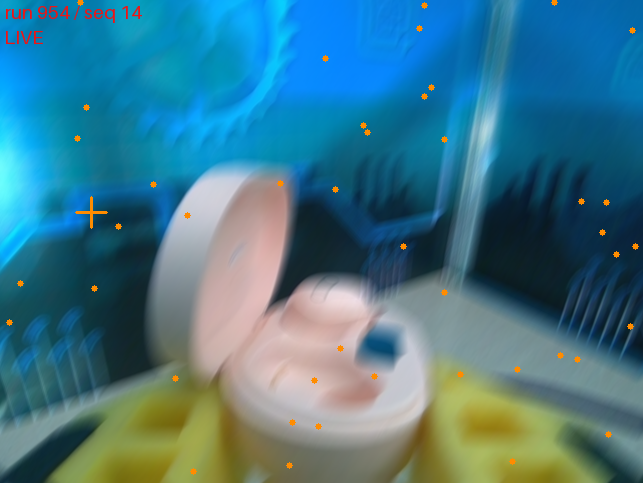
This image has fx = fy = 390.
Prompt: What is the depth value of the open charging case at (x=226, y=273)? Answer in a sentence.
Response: That's 0.082 meters.

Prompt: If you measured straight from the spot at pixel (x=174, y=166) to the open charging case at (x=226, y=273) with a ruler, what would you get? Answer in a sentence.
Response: My estimate is 0.491 meters.

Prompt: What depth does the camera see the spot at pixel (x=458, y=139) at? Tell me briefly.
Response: Approximately 0.833 meters.

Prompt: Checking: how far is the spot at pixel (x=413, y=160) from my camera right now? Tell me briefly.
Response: Maybe 0.780 meters.

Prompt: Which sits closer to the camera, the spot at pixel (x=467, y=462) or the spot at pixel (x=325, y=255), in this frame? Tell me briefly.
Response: The spot at pixel (x=467, y=462).

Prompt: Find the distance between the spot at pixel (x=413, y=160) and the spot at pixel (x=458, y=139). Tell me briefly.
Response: 0.134 meters

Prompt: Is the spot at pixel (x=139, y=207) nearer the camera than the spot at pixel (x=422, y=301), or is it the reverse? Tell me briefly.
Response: The spot at pixel (x=139, y=207).

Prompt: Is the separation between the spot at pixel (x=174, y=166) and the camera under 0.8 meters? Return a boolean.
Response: true

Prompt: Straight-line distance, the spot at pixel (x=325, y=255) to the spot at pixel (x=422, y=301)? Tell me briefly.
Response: Around 0.254 meters.

